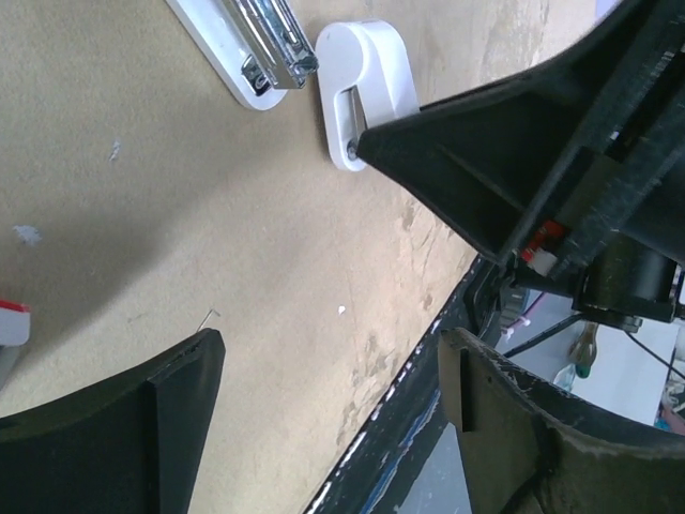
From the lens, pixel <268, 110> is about 7.8 in away.
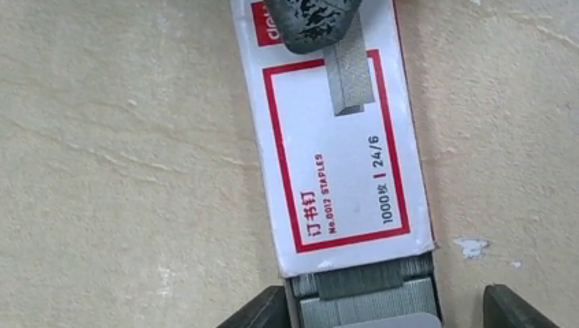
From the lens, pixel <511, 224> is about 5.7 in away.
